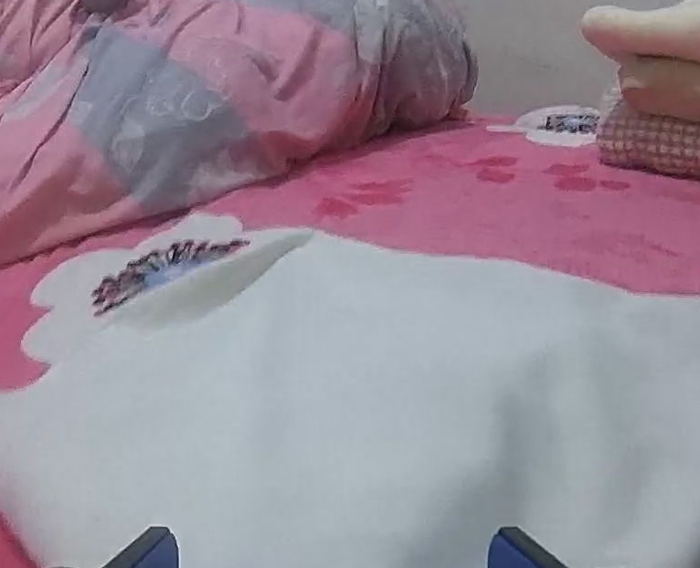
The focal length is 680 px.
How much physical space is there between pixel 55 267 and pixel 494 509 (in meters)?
0.500

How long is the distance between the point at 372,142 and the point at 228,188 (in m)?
0.232

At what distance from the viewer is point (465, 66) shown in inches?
34.37

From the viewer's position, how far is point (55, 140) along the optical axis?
621 millimetres

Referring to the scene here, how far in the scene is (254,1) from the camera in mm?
804

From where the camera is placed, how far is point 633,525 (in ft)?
0.545

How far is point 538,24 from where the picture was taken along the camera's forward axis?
4.908 ft

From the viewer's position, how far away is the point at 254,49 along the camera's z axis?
2.322 ft

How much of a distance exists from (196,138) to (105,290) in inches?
8.50

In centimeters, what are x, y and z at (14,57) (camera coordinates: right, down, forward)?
(-41.8, -30.0, 75.8)

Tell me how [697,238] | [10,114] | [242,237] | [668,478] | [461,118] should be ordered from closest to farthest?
1. [668,478]
2. [697,238]
3. [242,237]
4. [10,114]
5. [461,118]

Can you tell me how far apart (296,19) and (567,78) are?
0.947m

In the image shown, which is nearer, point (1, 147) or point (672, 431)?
point (672, 431)

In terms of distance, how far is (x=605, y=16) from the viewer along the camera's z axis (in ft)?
1.882

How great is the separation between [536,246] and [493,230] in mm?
52

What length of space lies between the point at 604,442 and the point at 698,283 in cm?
21.8

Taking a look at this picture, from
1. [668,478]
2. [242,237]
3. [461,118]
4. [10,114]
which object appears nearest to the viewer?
[668,478]

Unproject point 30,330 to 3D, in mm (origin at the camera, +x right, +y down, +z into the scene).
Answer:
(-228, 28, 449)

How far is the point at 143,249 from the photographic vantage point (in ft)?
1.863

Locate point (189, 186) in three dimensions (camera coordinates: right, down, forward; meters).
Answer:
(-0.155, -0.097, 0.648)

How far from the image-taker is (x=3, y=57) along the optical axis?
752mm

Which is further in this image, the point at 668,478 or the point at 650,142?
the point at 650,142

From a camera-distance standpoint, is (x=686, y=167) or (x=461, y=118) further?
(x=461, y=118)
